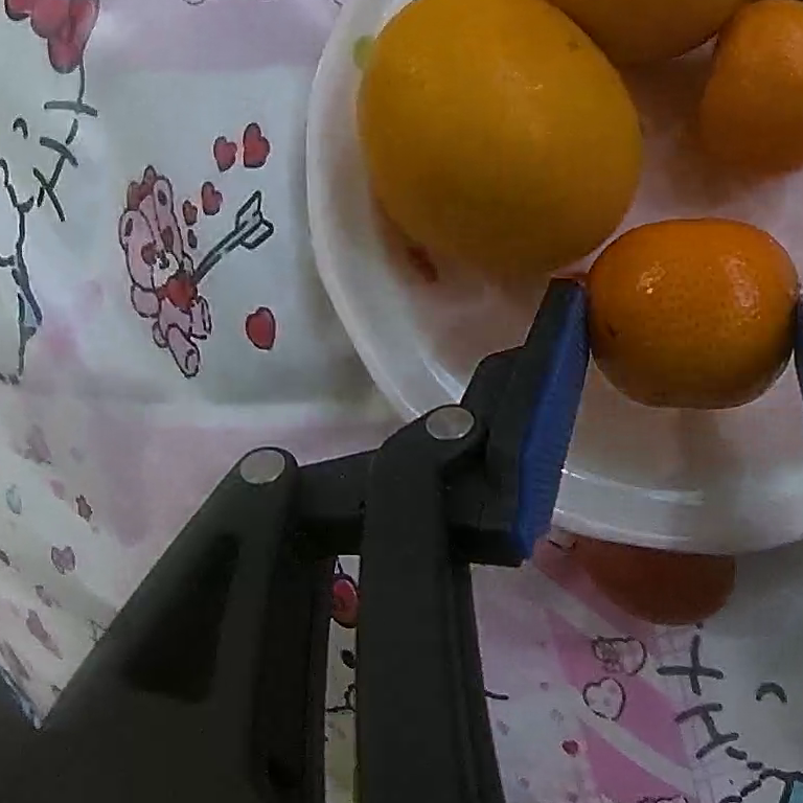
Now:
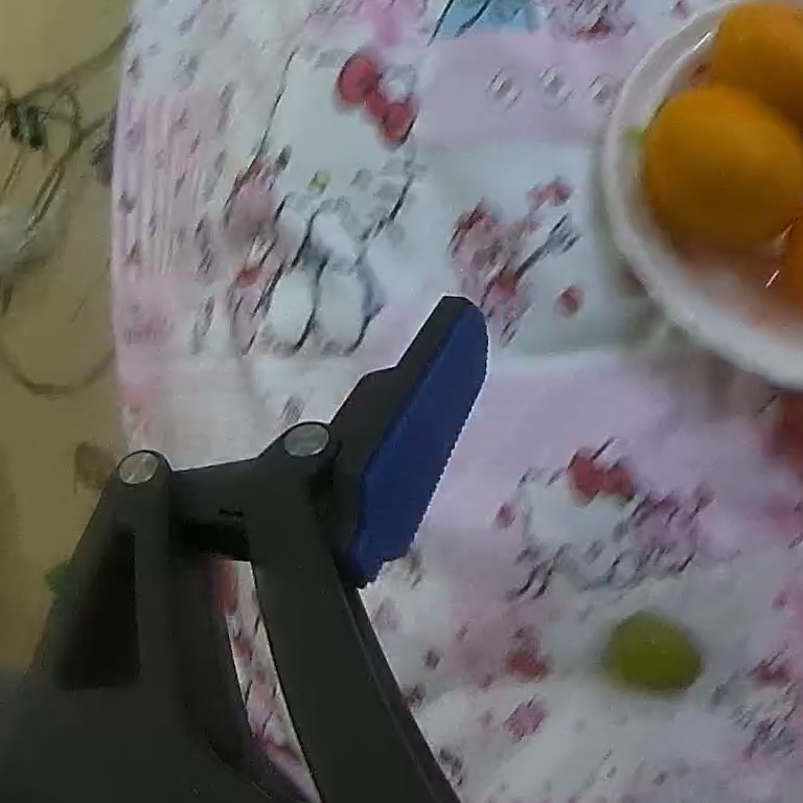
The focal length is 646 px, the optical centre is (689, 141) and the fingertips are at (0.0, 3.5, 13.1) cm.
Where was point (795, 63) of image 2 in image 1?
out of view
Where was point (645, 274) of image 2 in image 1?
[337, 305]
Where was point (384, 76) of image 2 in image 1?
out of view
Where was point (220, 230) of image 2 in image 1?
out of view
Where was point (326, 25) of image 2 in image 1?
out of view
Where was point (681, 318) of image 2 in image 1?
[382, 382]
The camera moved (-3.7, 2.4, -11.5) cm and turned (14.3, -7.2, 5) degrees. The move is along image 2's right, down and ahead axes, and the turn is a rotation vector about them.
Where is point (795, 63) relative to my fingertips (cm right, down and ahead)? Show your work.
In image 1: out of view, so can't triangulate
Depth ≈ 25.7 cm
Right of the camera = (x - centre x) · depth / focal length = (795 - 689) · 25.7 / 646 = 4.2 cm
Down from the camera = (y - centre y) · depth / focal length = (63 - 141) · 25.7 / 646 = -3.1 cm
From the fingertips = (right, down, depth) - fingertips = (4.2, -3.1, 25.7) - (0.0, 3.5, 13.1) = (4.2, -6.6, 12.6) cm
Between the fingers? no
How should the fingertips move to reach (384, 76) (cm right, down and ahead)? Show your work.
In image 1: out of view, so can't triangulate
Depth ≈ 26.5 cm
Right of the camera ≈ -13.6 cm
Down from the camera ≈ -2.9 cm
From the fingertips = (right, down, depth) - fingertips = (-13.6, -2.9, 26.5) - (0.0, 3.5, 13.1) = (-13.6, -6.4, 13.4) cm
Between the fingers? no
